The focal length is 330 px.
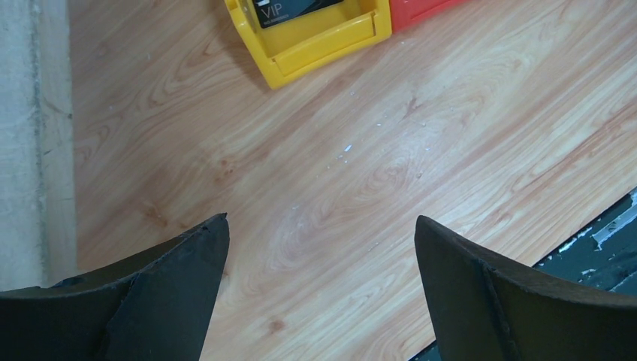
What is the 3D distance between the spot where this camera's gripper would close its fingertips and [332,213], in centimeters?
17.9

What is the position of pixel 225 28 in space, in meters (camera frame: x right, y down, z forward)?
(-0.097, -0.153, 0.318)

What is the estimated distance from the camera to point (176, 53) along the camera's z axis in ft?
1.053

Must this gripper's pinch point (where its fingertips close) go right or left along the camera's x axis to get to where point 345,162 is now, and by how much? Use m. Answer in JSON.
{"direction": "right", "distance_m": 0.023}

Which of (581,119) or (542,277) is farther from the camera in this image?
(581,119)

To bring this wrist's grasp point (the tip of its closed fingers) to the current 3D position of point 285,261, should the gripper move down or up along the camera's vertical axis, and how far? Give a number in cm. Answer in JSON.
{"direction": "down", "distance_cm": 6.2}

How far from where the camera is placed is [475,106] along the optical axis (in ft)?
1.042

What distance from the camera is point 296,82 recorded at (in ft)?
1.050

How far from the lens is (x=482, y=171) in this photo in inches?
12.66

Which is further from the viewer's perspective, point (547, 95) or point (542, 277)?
point (547, 95)

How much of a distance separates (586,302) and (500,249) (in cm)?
30.3

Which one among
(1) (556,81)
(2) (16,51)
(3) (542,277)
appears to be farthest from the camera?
(1) (556,81)

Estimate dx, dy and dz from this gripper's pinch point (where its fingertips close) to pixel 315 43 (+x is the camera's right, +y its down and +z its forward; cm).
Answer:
(-0.6, -13.6, 12.6)

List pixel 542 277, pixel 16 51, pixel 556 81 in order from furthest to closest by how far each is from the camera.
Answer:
1. pixel 556 81
2. pixel 16 51
3. pixel 542 277

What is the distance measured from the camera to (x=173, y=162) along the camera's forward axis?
12.92 inches

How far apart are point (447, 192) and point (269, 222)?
0.595 feet

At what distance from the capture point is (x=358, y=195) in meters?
0.326

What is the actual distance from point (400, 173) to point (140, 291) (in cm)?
27.7

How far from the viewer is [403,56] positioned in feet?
1.037

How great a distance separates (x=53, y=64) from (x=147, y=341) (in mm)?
109

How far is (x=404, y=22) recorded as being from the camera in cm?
28.4

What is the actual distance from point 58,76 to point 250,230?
228 millimetres

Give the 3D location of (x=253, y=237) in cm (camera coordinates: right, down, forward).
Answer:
(-7.2, 5.4, 33.1)

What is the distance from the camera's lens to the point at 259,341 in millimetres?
339

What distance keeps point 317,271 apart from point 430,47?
0.814 ft

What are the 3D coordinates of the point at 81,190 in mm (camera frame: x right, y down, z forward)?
(-251, 7, 332)
